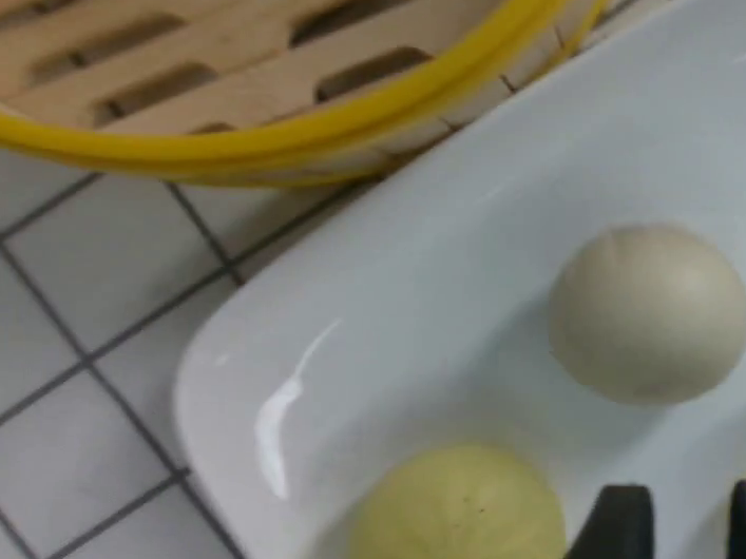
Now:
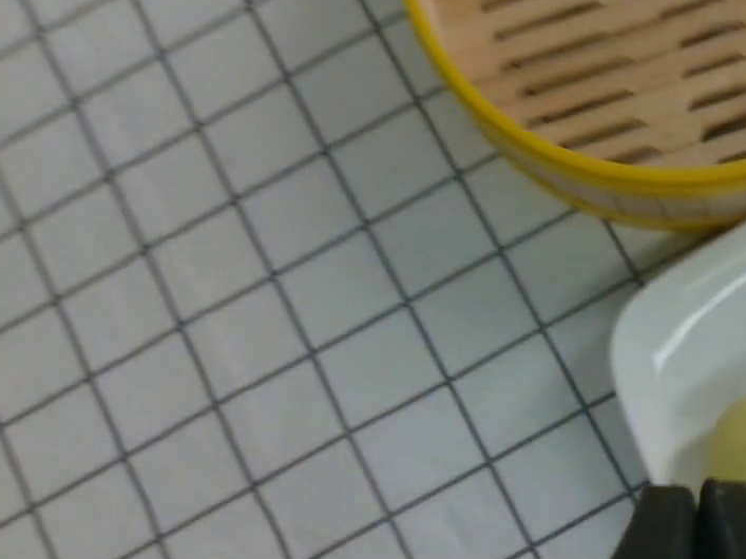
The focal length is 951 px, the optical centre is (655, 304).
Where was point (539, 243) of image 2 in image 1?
[58, 223]
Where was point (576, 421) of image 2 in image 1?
[166, 496]
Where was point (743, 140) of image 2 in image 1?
[360, 44]
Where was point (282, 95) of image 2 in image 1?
out of view
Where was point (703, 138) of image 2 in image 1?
[291, 42]
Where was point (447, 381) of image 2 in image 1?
out of view
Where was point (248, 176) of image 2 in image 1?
out of view
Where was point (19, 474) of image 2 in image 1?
out of view
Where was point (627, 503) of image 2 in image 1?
out of view
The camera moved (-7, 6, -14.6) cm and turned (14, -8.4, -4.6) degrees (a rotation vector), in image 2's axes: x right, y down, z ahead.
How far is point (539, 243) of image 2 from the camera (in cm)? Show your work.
In image 1: (58, 223)
Lens distortion: small
Corrected for the turn = (58, 223) rotated by (-14, 8.4, 4.6) degrees = (234, 415)
Disparity in x = 234 - 539 = -305 px
Pixels from centre = 234 - 655 = -421 px
Depth = (focal length * move right - pixels from centre * move ahead) / disparity = (951 * (-7) - (-421) * (-14.6)) / (-305) = (-6657 - 6146.6) / (-305) = -12803.6 / (-305) = 42.0 cm
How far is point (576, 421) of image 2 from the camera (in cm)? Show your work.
In image 1: (166, 496)
Lens distortion: small
Corrected for the turn = (166, 496) rotated by (-14, 8.4, 4.6) degrees = (279, 698)
Disparity in x = 279 - 576 = -297 px
Pixels from centre = 279 - 655 = -376 px
Depth = (focal length * move right - pixels from centre * move ahead) / disparity = (951 * (-7) - (-376) * (-14.6)) / (-297) = (-6657 - 5489.6) / (-297) = -12146.6 / (-297) = 40.9 cm
